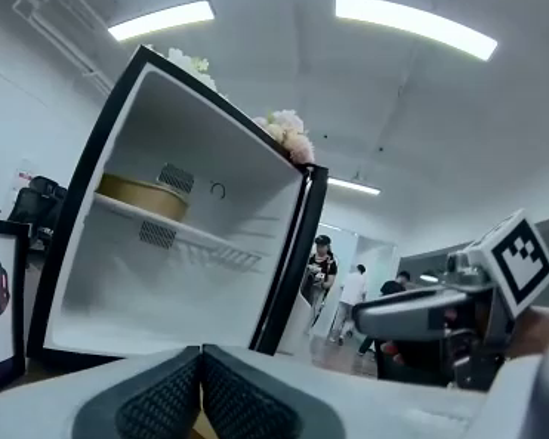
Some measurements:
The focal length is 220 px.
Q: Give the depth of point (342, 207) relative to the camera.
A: 5036mm
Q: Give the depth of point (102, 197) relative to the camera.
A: 246mm
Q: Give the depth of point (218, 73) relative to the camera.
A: 3221mm
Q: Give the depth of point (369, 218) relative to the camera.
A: 4963mm
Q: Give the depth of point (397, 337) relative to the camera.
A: 181mm
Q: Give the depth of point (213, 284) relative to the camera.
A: 547mm
